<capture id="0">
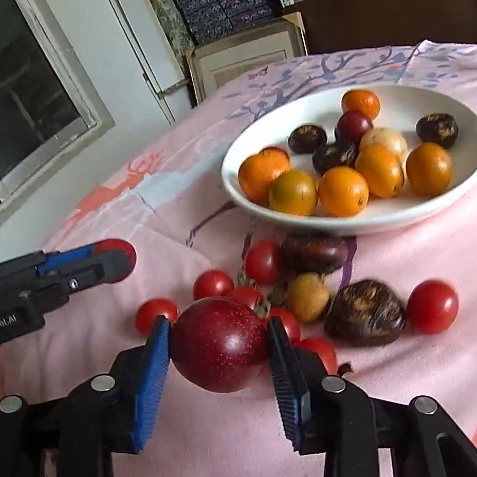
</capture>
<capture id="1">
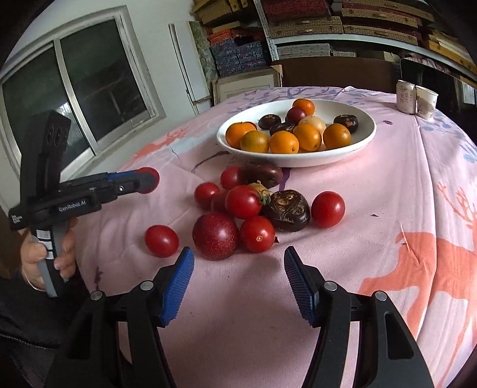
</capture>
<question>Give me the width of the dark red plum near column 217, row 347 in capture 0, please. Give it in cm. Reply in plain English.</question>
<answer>Measured across, the dark red plum near column 217, row 347 in capture 0 comes to 3.7 cm.</answer>
